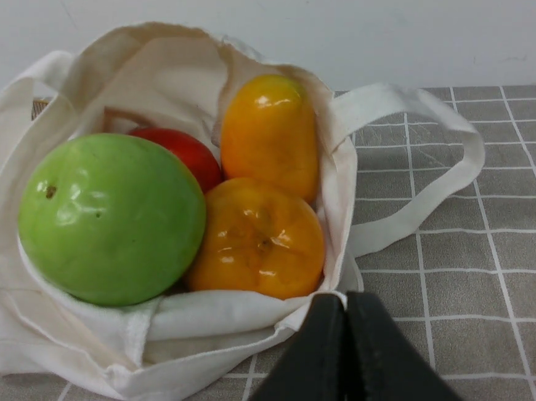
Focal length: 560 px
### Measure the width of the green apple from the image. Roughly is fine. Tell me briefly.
For the green apple, the width is 82 millimetres.

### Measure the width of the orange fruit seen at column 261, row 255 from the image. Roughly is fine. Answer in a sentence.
In reality, the orange fruit seen at column 261, row 255 is 66 millimetres wide.

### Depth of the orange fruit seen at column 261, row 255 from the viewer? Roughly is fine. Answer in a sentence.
In camera coordinates, the orange fruit seen at column 261, row 255 has a depth of 290 millimetres.

